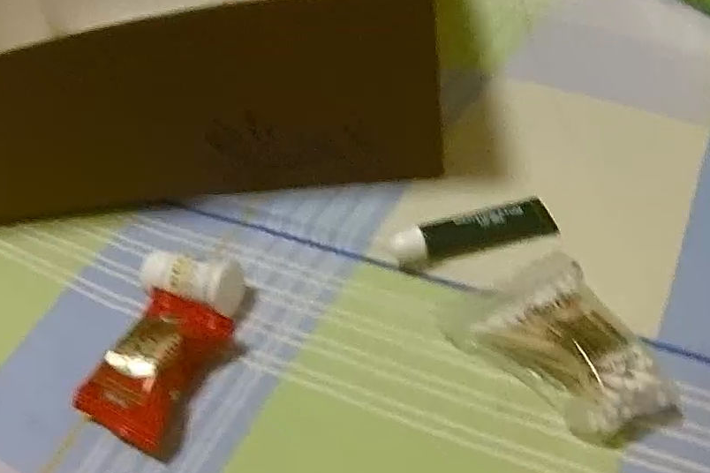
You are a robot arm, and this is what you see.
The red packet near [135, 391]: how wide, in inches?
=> ~1.5 in
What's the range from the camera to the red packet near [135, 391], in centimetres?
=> ~26.4 cm
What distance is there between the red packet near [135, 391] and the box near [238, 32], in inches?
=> ~6.5 in
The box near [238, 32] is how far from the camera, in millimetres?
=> ~275 mm
